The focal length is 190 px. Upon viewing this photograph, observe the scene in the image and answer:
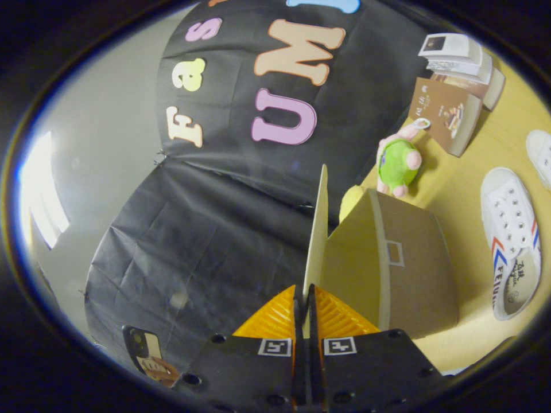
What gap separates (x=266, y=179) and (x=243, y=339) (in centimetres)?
117.3

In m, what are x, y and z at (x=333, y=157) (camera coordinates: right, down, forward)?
(0.293, -0.295, 0.911)

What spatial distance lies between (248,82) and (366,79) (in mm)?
535

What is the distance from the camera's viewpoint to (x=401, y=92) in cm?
49.9

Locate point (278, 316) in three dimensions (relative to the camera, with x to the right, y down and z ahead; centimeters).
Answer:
(-0.1, 7.5, 9.5)

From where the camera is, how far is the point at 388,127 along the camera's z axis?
66.2 cm

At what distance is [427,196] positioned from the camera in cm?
32.7

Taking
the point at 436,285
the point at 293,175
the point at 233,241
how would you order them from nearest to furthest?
1. the point at 436,285
2. the point at 233,241
3. the point at 293,175

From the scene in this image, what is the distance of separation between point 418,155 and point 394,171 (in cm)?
7.9

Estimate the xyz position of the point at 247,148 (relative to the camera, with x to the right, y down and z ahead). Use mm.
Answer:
(-173, -392, 1060)

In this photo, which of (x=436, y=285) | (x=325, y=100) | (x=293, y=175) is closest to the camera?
(x=436, y=285)

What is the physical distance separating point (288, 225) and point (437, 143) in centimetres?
86.7

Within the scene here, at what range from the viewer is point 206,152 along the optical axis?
119.3 cm

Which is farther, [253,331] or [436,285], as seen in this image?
[436,285]

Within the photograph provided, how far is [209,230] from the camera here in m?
0.981

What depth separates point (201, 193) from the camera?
1141 mm

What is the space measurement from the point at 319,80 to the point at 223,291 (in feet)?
3.809

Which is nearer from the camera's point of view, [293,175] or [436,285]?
[436,285]

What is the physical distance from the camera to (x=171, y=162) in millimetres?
1292

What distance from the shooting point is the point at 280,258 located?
925 mm

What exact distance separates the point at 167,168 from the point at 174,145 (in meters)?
0.202

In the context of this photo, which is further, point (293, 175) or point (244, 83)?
point (293, 175)

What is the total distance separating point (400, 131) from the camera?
0.385m
